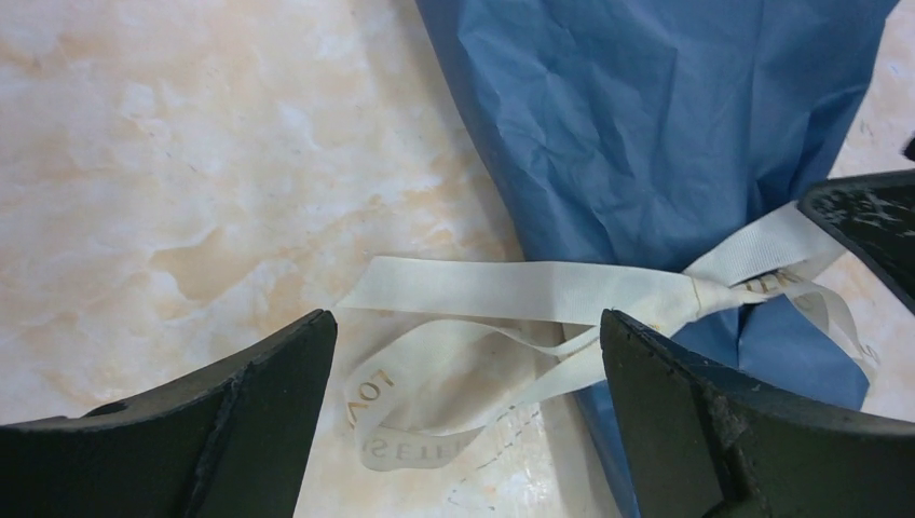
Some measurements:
jaw tip to the blue wrapping paper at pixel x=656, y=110 distance:
114 mm
